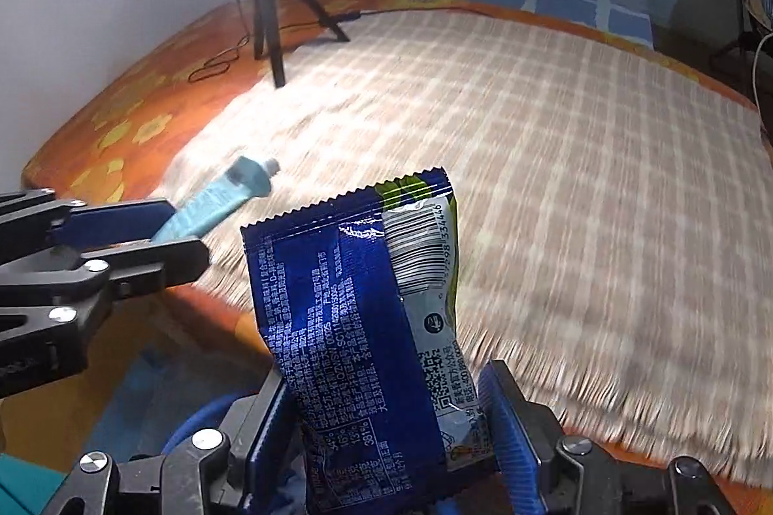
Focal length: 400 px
Query: Before I do anything, I need to know how wide the dark blue snack packet at x=353, y=278 is. Give it in centimeters. A rough figure will do.
Result: 5
Query: dist the orange flowered sheet at x=117, y=145 to the dark blue snack packet at x=353, y=278, in centimeters? A rough figure will do.
Result: 57
Query: Compare the orange flowered sheet at x=117, y=145 with the dark blue snack packet at x=353, y=278: which one is closer to the camera?
Result: dark blue snack packet
